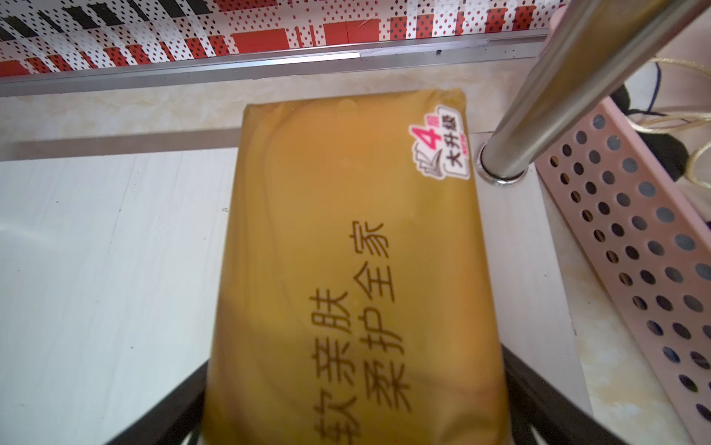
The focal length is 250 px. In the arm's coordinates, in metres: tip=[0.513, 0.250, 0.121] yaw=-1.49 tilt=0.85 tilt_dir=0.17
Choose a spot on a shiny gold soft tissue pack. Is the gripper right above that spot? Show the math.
Shiny gold soft tissue pack: pixel (347, 251)
Going straight down, the gripper lands at: (358, 361)
Error right in the picture ≈ 0.000 m
Error up in the picture ≈ 0.029 m
Picture right, in the arm's axes = (cos(yaw), sin(yaw)) = (cos(-1.49), sin(-1.49)) = (0.081, -0.997)
Picture up, in the arm's axes = (-sin(yaw), cos(yaw)) = (0.997, 0.081)
Move = error right × picture right + error up × picture up = 0.000 × (0.081, -0.997) + 0.029 × (0.997, 0.081) = (0.029, 0.002) m
New position = tip + move = (0.513, 0.250) + (0.029, 0.002) = (0.542, 0.252) m
Length of the move = √(0.029² + 0.002²) = 0.029 m
Lined up (within 0.02 m)? 0.029 ≥ 0.02, so no
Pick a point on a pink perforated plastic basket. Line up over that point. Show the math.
Pink perforated plastic basket: pixel (623, 238)
Going straight down, the gripper lands at: (358, 361)
Error right in the picture ≈ 0.166 m
Error up in the picture ≈ 0.063 m
Picture right, in the arm's axes = (cos(yaw), sin(yaw)) = (cos(-1.49), sin(-1.49)) = (0.081, -0.997)
Picture up, in the arm's axes = (-sin(yaw), cos(yaw)) = (0.997, 0.081)
Move = error right × picture right + error up × picture up = 0.166 × (0.081, -0.997) + 0.063 × (0.997, 0.081) = (0.076, -0.160) m
New position = tip + move = (0.513, 0.250) + (0.076, -0.160) = (0.589, 0.090) m
Length of the move = √(0.076² + (-0.160)²) = 0.177 m
Already lined up (within 0.02 m)? 0.177 ≥ 0.02, so no
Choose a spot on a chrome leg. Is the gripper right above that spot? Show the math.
Chrome leg: pixel (558, 84)
Going straight down, the gripper lands at: (358, 361)
Error right in the picture ≈ 0.078 m
Error up in the picture ≈ 0.091 m
Picture right, in the arm's axes = (cos(yaw), sin(yaw)) = (cos(-1.49), sin(-1.49)) = (0.081, -0.997)
Picture up, in the arm's axes = (-sin(yaw), cos(yaw)) = (0.997, 0.081)
Move = error right × picture right + error up × picture up = 0.078 × (0.081, -0.997) + 0.091 × (0.997, 0.081) = (0.097, -0.070) m
New position = tip + move = (0.513, 0.250) + (0.097, -0.070) = (0.610, 0.180) m
Length of the move = √(0.097² + (-0.070)²) = 0.120 m
Lined up (within 0.02 m)? 0.120 ≥ 0.02, so no
